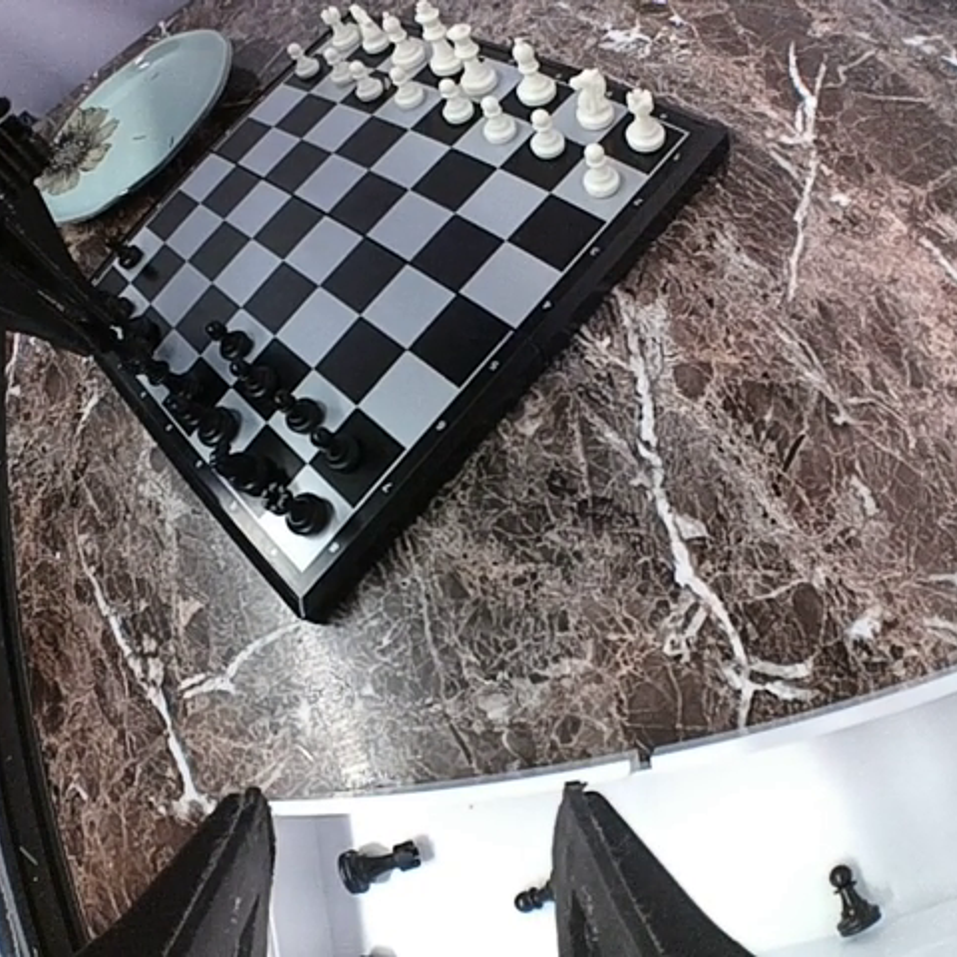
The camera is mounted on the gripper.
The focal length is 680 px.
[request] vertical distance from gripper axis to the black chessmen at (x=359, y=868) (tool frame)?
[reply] Down by 13.5 centimeters.
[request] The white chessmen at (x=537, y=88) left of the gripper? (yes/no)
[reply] No.
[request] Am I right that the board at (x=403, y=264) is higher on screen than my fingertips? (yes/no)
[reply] Yes.
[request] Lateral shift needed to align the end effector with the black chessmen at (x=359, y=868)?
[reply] Left by 1.9 centimeters.
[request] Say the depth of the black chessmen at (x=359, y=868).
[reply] 22.1 centimeters.
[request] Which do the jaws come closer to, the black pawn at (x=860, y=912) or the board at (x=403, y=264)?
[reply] The black pawn.
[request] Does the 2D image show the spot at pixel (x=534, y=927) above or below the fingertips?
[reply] Below.
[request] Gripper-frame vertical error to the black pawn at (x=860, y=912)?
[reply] Down by 10.7 centimeters.
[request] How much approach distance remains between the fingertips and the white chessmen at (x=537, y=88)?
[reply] 28.6 centimeters.
